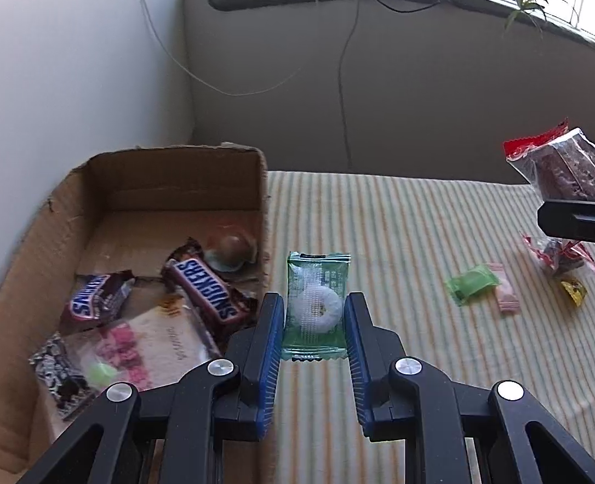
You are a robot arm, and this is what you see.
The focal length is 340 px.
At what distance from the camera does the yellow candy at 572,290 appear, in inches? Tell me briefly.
Estimated at 8.5 in.
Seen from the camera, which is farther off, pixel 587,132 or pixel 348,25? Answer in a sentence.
Pixel 587,132 is the farther one.
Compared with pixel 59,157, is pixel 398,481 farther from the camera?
no
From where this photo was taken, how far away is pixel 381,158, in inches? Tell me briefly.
Somewhere near 27.1 in.
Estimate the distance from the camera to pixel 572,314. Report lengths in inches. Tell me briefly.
About 8.5 in.
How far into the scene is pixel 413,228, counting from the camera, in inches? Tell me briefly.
11.1 in.
